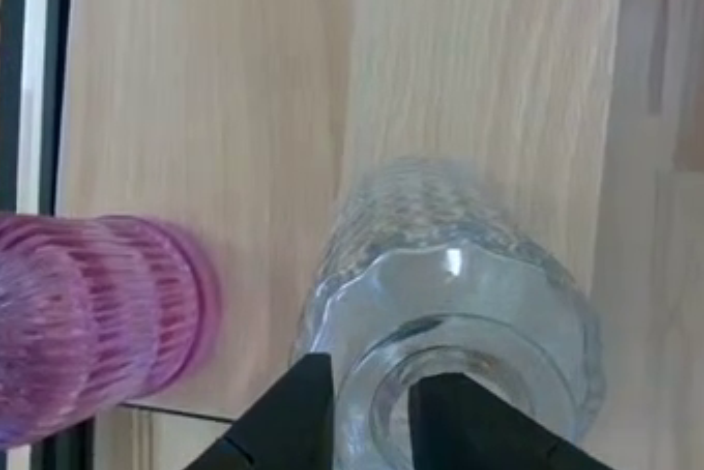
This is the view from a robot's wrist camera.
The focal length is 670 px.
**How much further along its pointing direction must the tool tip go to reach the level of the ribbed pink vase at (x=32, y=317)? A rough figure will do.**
5 centimeters

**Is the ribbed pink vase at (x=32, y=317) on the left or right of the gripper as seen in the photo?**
left

